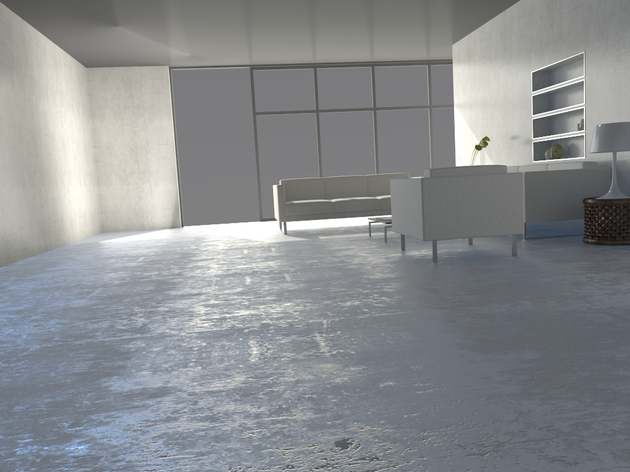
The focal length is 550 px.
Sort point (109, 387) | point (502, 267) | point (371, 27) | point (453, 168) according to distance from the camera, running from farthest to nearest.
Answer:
point (371, 27) → point (453, 168) → point (502, 267) → point (109, 387)

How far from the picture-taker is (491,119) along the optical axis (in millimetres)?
7005

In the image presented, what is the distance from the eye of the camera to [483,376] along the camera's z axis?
1643mm

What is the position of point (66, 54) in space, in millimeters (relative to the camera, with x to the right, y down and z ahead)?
(-3313, -2426, 7281)

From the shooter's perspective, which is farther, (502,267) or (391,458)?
(502,267)

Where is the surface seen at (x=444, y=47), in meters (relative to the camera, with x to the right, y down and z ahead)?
(1.94, -2.83, 8.16)

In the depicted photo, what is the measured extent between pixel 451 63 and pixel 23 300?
25.7ft

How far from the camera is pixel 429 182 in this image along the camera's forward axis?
3743 mm

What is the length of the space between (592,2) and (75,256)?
542 cm

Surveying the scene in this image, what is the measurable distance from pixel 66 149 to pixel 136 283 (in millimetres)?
4143

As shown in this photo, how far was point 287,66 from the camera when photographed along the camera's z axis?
8.77m

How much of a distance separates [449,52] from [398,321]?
725 centimetres

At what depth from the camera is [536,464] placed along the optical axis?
1.14m

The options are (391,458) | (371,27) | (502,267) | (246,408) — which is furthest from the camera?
(371,27)

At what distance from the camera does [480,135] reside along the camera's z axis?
734cm

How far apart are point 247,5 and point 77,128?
3.27 m

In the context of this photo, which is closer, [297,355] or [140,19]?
[297,355]

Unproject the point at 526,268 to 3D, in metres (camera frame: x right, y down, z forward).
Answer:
(1.31, 0.20, 3.38)

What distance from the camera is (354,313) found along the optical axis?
251cm

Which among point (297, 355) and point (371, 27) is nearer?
point (297, 355)

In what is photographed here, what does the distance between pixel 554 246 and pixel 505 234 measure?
2.19 feet

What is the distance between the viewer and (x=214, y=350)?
2052 millimetres

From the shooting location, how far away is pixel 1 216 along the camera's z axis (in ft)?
16.3
